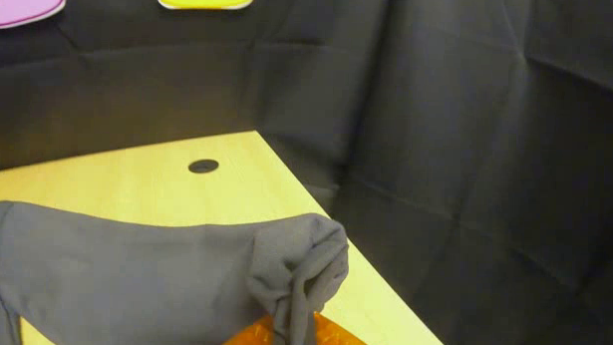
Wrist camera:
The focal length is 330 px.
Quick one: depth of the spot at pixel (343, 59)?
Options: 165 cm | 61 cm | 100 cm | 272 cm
61 cm

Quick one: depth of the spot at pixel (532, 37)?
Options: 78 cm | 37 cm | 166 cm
37 cm

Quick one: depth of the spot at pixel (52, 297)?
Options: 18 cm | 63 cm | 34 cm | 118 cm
18 cm

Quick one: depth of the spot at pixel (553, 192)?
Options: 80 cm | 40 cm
40 cm

